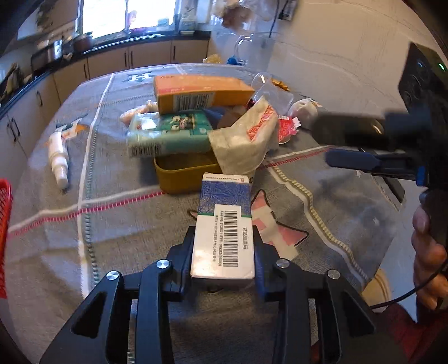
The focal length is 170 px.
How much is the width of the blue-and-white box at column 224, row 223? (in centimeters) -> 3.4
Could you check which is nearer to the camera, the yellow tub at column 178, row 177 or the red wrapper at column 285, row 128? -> yellow tub
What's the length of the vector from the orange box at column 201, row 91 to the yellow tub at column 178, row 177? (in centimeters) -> 8.7
